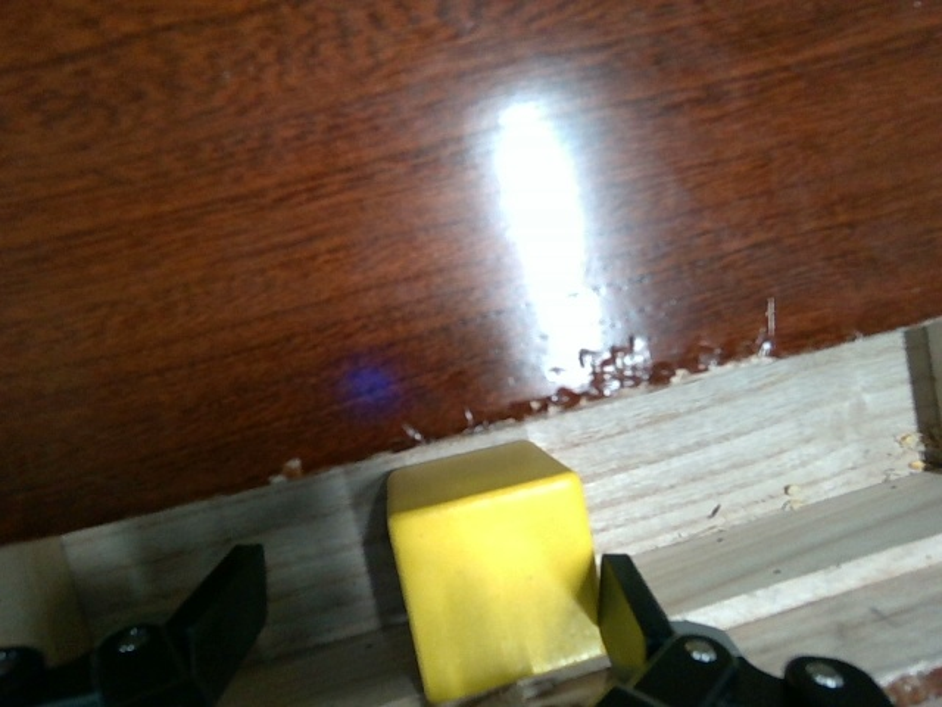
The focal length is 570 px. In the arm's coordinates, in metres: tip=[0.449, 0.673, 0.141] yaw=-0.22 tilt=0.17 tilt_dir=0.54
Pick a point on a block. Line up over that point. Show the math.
Block: at (492, 567)
Spot straight below the gripper: (437, 563)
Gap right in the picture: about 0.012 m
Gap up in the picture: about 0.006 m
Picture right, in the arm's axes = (cos(yaw), sin(yaw)) = (cos(-0.22), sin(-0.22)) = (0.976, -0.218)
Picture up, in the arm's axes = (-sin(yaw), cos(yaw)) = (0.218, 0.976)
Move = gap right * picture right + gap up * picture up = 0.012 * (0.976, -0.218) + 0.006 * (0.218, 0.976) = (0.013, 0.003) m
New position = tip + move = (0.449, 0.673) + (0.013, 0.003) = (0.462, 0.676) m
Distance to move = sqrt(0.013^2 + 0.003^2) = 0.013 m
Lined up to begin with (within 0.02 m)? 0.013 < 0.02, so yes
